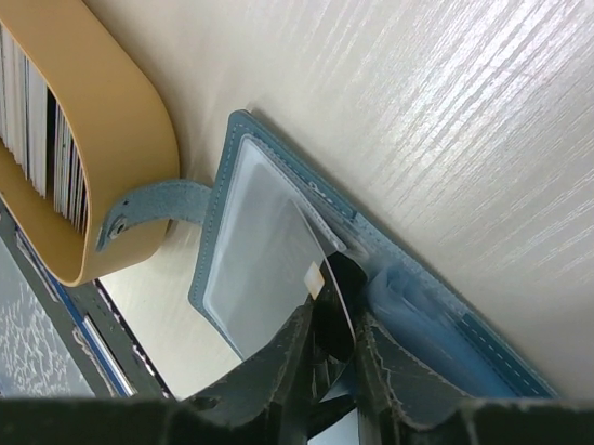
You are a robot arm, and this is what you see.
Operator: For alignment with the tan tray at (106,96), what lateral step should the arm take, in inches? Format: JSON Positive means right.
Robot: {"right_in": -3.3}
Operator: Advance the TCP 4 inches along its approach direction: would it remain short of the tan tray at (106,96)? Format: JSON
Robot: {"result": false}
